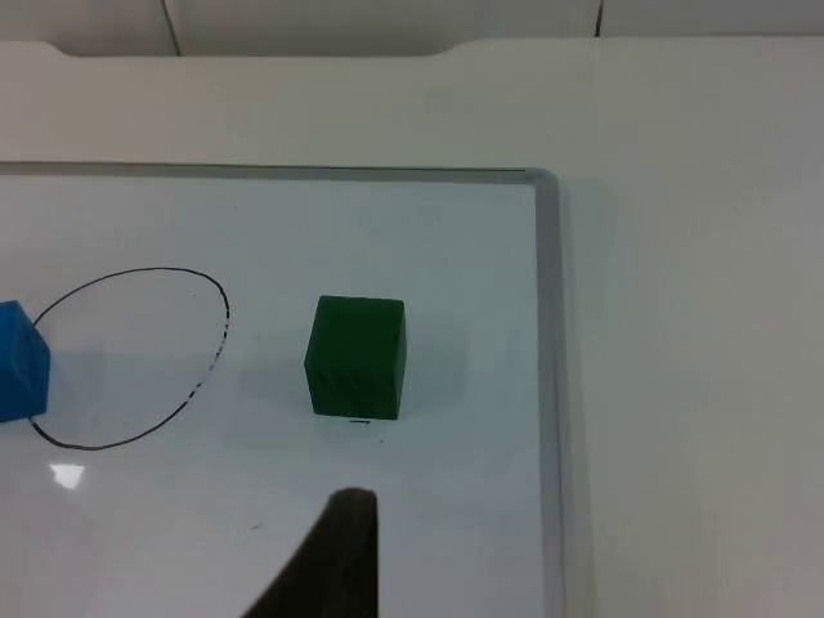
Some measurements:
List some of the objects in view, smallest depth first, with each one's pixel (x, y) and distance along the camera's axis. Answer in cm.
- green cube: [354, 363], 41.0 cm
- whiteboard: [197, 515], 41.4 cm

